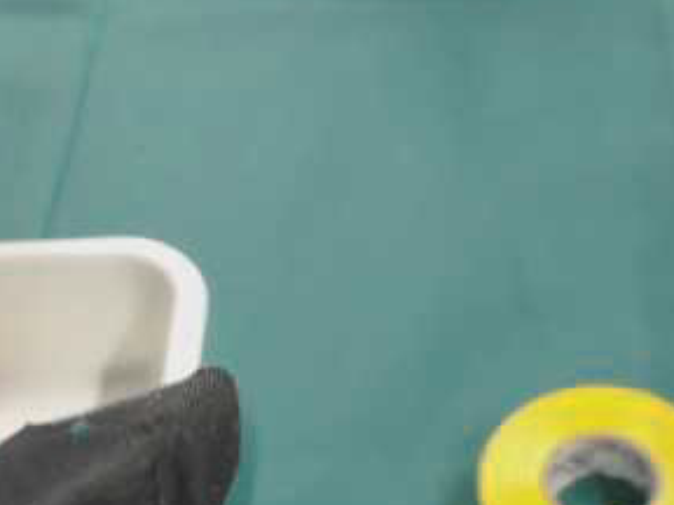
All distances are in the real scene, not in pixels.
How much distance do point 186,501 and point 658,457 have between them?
32.3 centimetres

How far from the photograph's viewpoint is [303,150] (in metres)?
0.591

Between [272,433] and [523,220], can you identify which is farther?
[523,220]

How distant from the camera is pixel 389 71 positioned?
0.620 meters

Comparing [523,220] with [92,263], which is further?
[523,220]

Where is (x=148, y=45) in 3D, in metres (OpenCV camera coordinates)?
(-0.078, -0.086, 0.648)

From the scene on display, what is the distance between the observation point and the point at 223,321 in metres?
0.534

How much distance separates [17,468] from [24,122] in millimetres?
510

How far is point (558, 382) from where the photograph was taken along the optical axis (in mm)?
498

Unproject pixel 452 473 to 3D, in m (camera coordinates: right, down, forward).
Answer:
(0.037, 0.070, 0.476)

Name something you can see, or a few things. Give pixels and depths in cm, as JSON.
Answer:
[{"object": "yellow tape", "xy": [604, 499], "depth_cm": 46.0}]

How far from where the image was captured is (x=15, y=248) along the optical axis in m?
0.507

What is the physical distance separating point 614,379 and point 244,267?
0.465 ft

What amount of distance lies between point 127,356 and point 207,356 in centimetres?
2.7

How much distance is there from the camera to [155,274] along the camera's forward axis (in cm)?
49.6

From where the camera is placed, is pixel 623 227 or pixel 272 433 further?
pixel 623 227

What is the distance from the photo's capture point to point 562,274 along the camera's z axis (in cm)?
53.2

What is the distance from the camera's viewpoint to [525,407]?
469 mm
